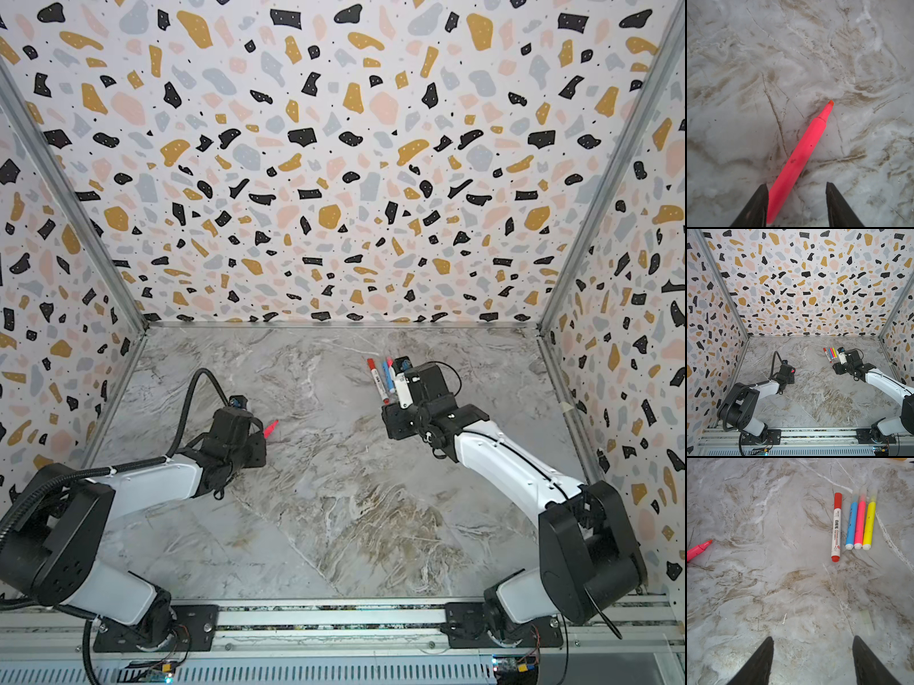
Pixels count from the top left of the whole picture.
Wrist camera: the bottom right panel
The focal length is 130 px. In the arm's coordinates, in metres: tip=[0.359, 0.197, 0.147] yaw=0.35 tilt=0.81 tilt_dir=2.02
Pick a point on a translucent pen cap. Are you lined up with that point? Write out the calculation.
Translucent pen cap: pixel (867, 622)
Going straight down, the gripper lands at: (820, 628)
Error right in the image ≈ 0.078 m
Error up in the image ≈ 0.010 m
Image right, in the arm's axes = (cos(yaw), sin(yaw)) = (cos(0.35), sin(0.35)) = (0.939, 0.343)
Image up, in the arm's axes = (-sin(yaw), cos(yaw)) = (-0.343, 0.939)
Move = error right × image right + error up × image up = 0.078 × (0.939, 0.343) + 0.010 × (-0.343, 0.939) = (0.070, 0.036) m
Target = tip + move = (0.359, 0.197) + (0.070, 0.036) = (0.429, 0.233) m
Length of the move = √(0.070² + 0.036²) = 0.079 m
Lined up (within 0.02 m)? 0.079 ≥ 0.02, so no
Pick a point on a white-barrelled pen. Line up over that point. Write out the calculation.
White-barrelled pen: pixel (836, 526)
Going straight down, the gripper lands at: (820, 628)
Error right in the image ≈ 0.038 m
Error up in the image ≈ 0.178 m
Image right, in the arm's axes = (cos(yaw), sin(yaw)) = (cos(0.35), sin(0.35)) = (0.939, 0.343)
Image up, in the arm's axes = (-sin(yaw), cos(yaw)) = (-0.343, 0.939)
Move = error right × image right + error up × image up = 0.038 × (0.939, 0.343) + 0.178 × (-0.343, 0.939) = (-0.025, 0.180) m
Target = tip + move = (0.359, 0.197) + (-0.025, 0.180) = (0.334, 0.377) m
Length of the move = √((-0.025)² + 0.180²) = 0.182 m
Lined up before moving (within 0.02 m)? 0.182 ≥ 0.02, so no
